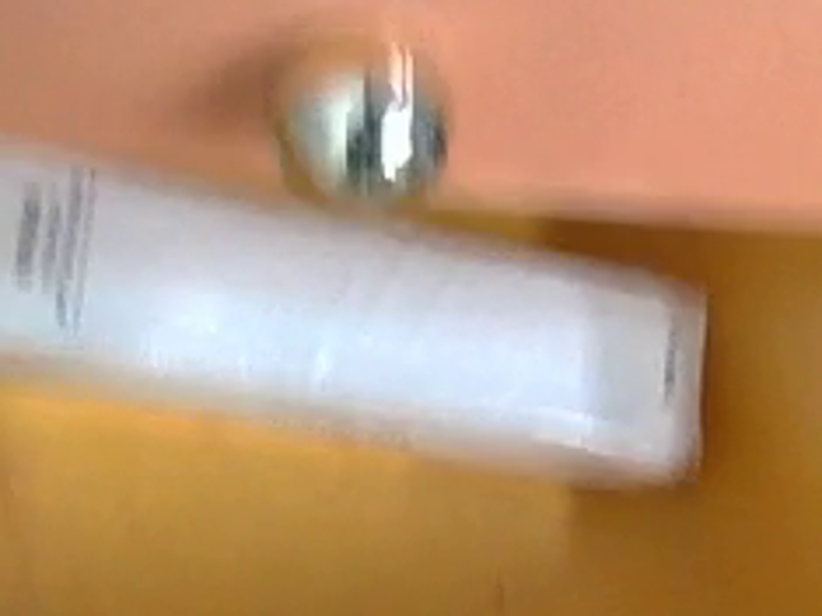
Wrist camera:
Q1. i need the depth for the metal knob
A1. 153 millimetres

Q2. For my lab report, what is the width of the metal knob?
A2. 19 millimetres

